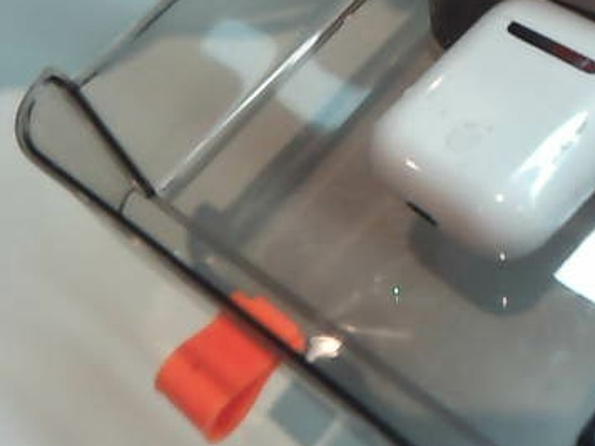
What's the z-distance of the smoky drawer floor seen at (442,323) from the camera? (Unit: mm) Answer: 209 mm
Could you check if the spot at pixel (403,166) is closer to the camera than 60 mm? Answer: no
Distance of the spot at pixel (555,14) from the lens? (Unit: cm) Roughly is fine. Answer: 15 cm
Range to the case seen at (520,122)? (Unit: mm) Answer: 143 mm
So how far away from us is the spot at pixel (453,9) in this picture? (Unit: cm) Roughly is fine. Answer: 23 cm
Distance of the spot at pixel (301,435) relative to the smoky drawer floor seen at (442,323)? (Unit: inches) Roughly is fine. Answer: 2 in
